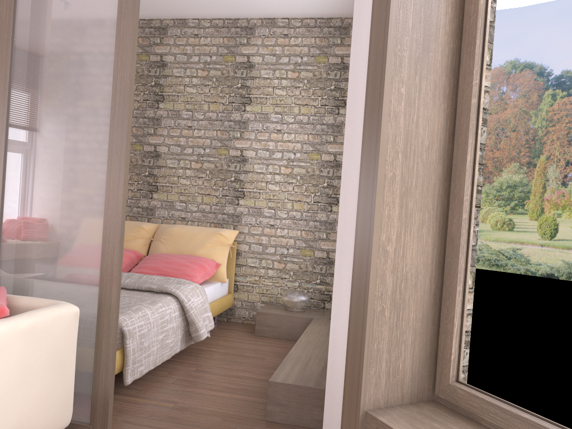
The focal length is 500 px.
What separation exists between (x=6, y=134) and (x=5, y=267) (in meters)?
0.70

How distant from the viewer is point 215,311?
4708mm

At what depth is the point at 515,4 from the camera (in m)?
1.89

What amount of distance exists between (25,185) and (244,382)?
6.43 feet

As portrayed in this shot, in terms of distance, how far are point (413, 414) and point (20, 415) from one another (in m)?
1.57

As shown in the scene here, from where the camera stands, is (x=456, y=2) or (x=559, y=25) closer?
(x=559, y=25)

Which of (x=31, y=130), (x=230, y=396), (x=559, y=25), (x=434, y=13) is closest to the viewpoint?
(x=559, y=25)

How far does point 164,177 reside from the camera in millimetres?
5464

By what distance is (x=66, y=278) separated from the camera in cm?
253

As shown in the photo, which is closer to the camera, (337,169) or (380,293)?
(380,293)

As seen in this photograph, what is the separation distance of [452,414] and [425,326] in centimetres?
36

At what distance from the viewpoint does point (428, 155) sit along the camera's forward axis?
207cm

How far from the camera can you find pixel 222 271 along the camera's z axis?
16.3 ft

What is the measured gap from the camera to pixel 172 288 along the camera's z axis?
387 cm

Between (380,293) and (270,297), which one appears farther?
(270,297)

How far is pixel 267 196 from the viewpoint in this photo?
5.22 metres

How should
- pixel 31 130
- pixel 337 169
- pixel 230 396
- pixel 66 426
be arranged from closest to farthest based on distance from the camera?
pixel 66 426
pixel 31 130
pixel 230 396
pixel 337 169

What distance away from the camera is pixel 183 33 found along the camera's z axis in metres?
5.42

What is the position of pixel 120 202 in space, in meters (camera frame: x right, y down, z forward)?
(-0.82, -0.06, 2.45)

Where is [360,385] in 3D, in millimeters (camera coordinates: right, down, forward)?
(296, 680, 1967)

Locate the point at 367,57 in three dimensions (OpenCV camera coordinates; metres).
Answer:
(0.34, -0.66, 2.10)

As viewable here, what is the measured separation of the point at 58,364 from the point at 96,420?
479 mm

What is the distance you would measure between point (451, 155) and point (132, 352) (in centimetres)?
223
